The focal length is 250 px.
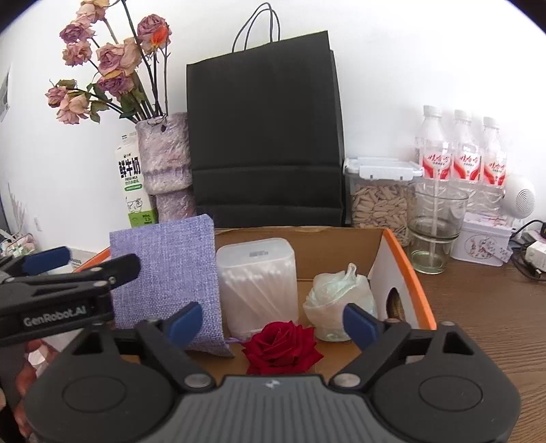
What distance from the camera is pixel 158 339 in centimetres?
7.3

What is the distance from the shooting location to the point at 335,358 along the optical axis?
195mm

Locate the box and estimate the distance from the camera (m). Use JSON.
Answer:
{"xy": [403, 269], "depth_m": 0.186}

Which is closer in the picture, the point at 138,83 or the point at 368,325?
the point at 368,325

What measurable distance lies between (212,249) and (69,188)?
3.207ft

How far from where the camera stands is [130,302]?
18.2cm

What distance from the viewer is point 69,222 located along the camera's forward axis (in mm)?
847

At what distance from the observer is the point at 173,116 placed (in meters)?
0.39

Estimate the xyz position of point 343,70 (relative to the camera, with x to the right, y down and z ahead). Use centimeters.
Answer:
(12.5, -31.2, 35.8)

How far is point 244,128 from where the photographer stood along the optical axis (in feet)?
1.17

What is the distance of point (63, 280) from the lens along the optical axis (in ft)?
0.34

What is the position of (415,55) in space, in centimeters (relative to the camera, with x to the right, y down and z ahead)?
(25.1, -33.9, 29.6)

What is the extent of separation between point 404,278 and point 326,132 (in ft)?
0.74

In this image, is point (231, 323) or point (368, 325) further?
point (231, 323)

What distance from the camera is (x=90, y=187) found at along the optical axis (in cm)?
69.6

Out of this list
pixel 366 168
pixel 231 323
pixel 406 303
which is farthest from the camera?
pixel 366 168

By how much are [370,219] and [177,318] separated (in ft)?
1.05
